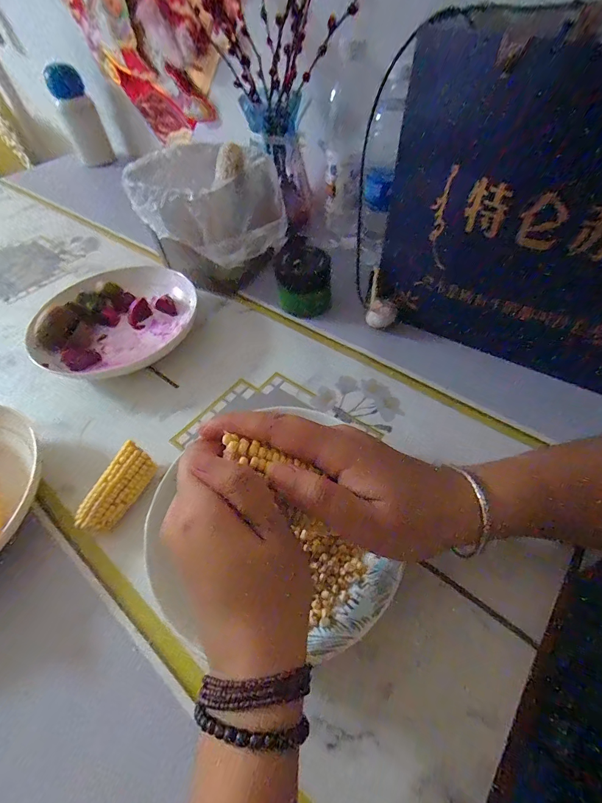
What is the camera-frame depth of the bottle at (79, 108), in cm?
84.4
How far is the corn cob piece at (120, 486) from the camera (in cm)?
31.4
